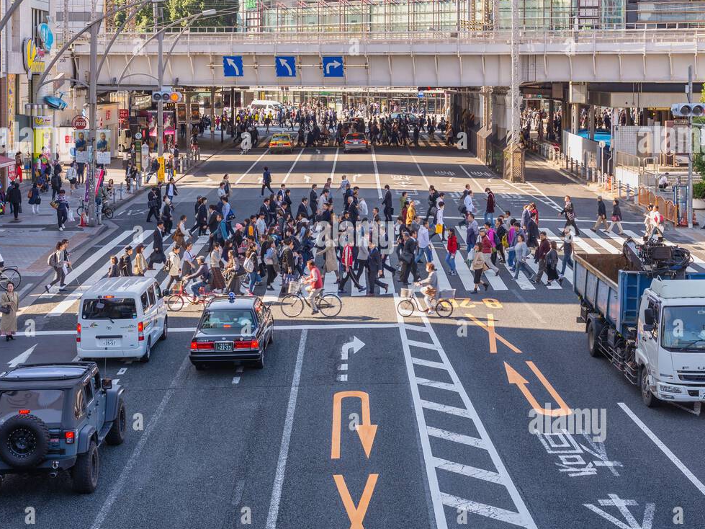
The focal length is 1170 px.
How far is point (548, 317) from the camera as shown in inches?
1224

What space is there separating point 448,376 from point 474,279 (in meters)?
10.9

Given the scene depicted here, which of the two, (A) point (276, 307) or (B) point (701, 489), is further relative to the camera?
(A) point (276, 307)

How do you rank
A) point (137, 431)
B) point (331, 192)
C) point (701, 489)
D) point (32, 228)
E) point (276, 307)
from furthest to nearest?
point (331, 192) > point (32, 228) > point (276, 307) > point (137, 431) > point (701, 489)

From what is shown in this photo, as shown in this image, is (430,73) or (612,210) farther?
(430,73)

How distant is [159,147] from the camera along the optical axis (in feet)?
219

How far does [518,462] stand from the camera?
728 inches

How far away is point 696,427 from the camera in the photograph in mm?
20867

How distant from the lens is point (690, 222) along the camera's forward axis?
163ft

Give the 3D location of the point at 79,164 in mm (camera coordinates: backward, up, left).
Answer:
(-66493, 5686, 15558)

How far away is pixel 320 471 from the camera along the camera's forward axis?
18.0 meters

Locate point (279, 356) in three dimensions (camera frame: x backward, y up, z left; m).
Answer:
(-26.61, -2.10, 1.66)

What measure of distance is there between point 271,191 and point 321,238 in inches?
456

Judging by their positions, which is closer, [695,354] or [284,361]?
[695,354]

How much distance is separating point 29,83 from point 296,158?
723 inches

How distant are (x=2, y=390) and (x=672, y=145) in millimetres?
62940

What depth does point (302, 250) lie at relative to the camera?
3585 centimetres

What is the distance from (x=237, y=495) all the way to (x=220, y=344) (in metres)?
7.81

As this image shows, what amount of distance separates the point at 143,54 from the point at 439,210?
38.6 m

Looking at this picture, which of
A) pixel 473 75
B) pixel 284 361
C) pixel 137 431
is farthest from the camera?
pixel 473 75

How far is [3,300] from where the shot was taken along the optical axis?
1131 inches

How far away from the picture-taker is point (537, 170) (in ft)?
247

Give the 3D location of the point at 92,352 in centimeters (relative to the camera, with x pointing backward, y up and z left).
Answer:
(-2563, -192, 572)
